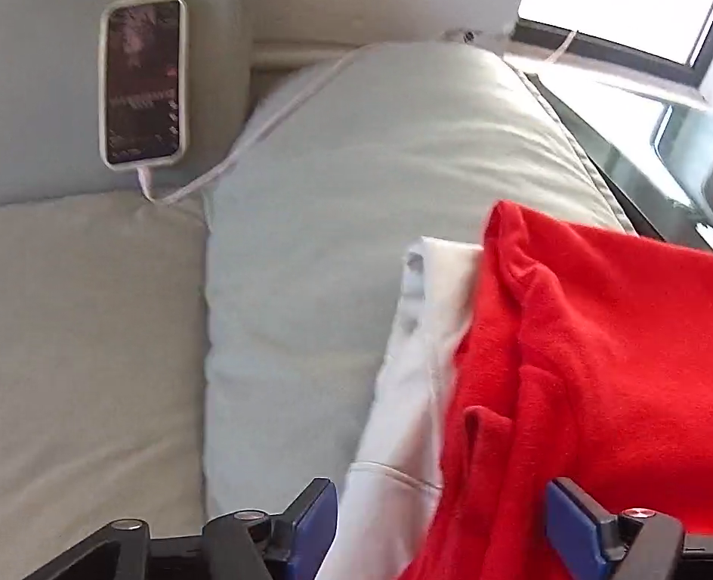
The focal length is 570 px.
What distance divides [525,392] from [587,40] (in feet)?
2.98

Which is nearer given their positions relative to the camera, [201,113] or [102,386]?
[102,386]

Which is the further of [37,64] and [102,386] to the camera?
[37,64]

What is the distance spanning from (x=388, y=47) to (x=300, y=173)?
0.35 meters

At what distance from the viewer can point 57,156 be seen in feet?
1.64

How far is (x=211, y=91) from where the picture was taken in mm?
528

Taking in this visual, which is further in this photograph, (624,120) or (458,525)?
(624,120)

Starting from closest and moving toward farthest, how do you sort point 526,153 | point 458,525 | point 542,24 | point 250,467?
point 458,525 < point 250,467 < point 526,153 < point 542,24

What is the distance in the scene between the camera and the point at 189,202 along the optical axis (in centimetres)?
50.8

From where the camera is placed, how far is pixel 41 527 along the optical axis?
9.87 inches

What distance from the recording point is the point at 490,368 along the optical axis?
0.544ft

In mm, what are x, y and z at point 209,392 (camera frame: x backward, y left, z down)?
(-320, 88, 58)

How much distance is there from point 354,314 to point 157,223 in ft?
0.87

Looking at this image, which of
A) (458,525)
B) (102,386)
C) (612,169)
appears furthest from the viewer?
(612,169)

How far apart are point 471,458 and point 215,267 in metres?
0.30

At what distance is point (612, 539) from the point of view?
0.300ft

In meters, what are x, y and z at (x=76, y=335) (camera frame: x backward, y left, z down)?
(-0.373, 0.206, 0.027)

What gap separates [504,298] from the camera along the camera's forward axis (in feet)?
0.64

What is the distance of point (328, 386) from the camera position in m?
0.28

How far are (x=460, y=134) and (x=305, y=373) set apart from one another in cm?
24.6

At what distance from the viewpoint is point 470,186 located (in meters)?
0.38

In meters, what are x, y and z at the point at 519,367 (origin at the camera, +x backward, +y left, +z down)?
(-0.165, -0.050, 0.023)

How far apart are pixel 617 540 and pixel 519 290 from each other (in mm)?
112
